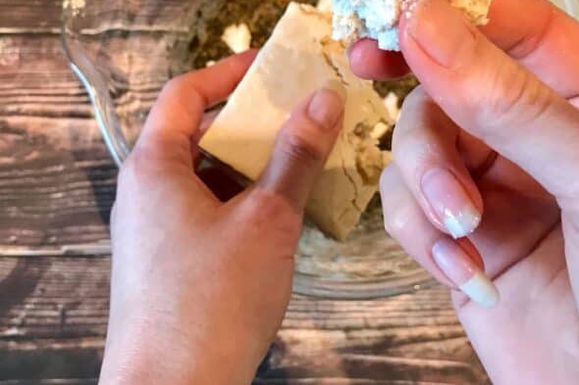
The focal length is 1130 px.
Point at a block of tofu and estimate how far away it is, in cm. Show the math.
Location: (282, 93)
Opposite edges: (272, 34), (350, 228)
Span in the image = √((350 − 272)² + (228 − 34)²) = 209 px
Physical span ≈ 8.5 cm
Depth = focal length × physical span ÷ span in the image = 1130 × 8.5 ÷ 209 = 46.0 cm
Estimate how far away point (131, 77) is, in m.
0.500
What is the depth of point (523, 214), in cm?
41.9
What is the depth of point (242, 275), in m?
0.406
